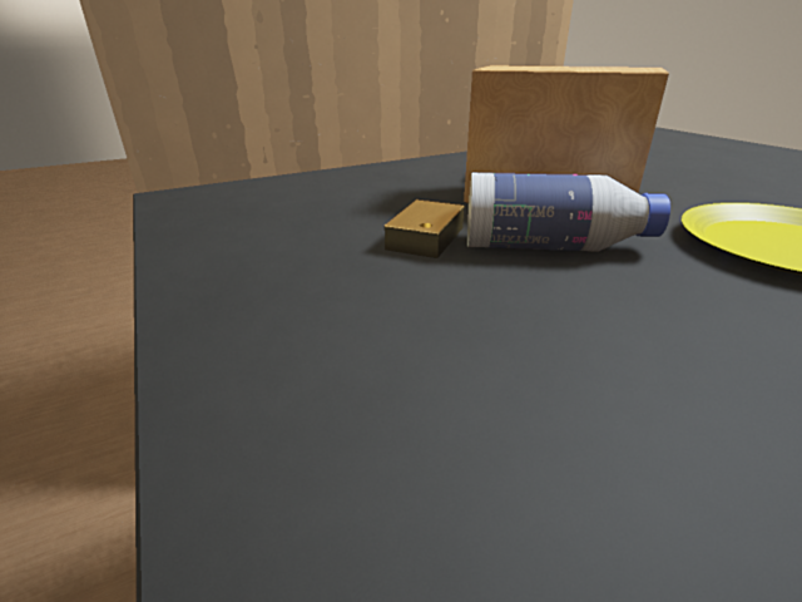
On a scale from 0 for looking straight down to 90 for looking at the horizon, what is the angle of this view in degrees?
60
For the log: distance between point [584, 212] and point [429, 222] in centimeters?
11
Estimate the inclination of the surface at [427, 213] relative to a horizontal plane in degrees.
0
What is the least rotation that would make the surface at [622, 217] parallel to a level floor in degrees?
78
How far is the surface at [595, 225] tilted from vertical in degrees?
3
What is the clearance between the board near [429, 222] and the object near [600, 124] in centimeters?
7
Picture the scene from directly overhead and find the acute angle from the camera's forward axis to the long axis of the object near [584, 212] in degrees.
83
